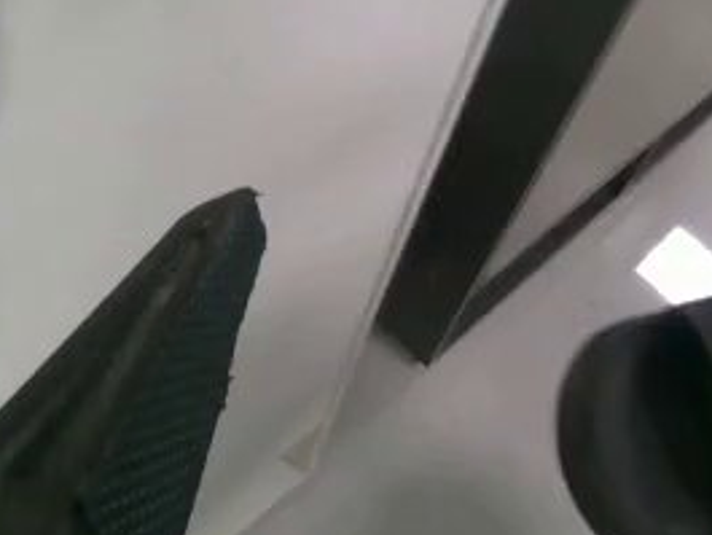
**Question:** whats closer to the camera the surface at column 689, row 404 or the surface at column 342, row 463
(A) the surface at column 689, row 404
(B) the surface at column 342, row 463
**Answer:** A

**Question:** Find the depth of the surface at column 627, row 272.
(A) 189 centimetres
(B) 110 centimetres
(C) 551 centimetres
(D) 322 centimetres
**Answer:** B

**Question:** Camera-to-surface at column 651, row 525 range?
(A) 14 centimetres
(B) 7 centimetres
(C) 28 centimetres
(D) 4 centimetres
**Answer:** C

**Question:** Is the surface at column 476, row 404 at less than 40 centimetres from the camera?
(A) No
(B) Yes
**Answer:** A

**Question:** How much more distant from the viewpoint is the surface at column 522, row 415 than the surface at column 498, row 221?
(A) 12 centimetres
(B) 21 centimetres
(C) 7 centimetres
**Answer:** B

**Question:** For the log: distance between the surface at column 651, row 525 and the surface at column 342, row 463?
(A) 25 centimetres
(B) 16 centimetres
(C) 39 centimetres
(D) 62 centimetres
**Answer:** D

